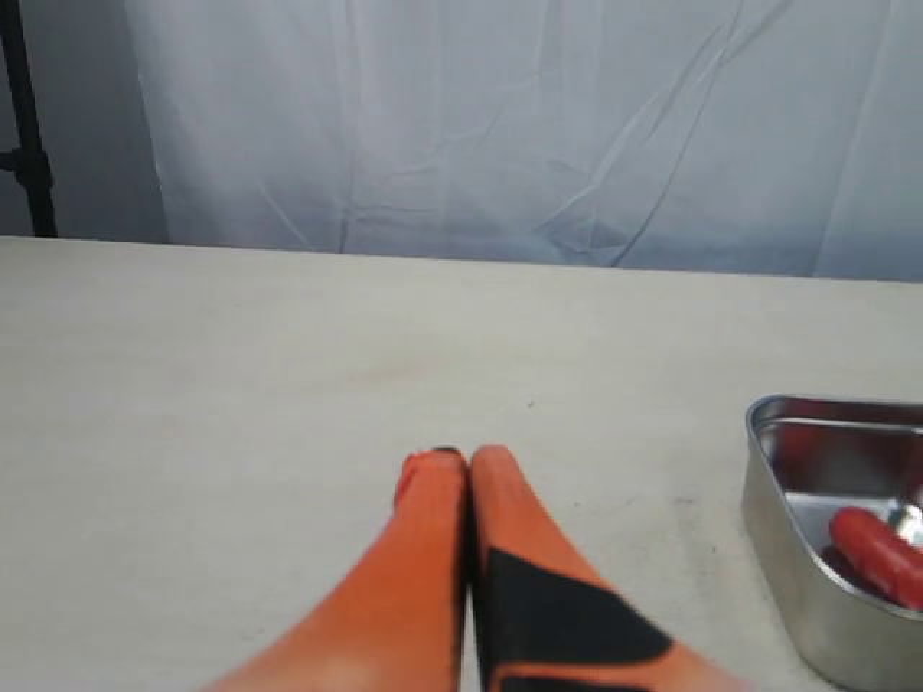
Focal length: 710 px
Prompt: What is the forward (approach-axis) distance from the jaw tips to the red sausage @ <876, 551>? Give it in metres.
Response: Close to 0.194 m.

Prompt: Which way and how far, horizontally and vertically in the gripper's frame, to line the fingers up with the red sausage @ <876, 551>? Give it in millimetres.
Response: Shift 207 mm to the right and 166 mm down.

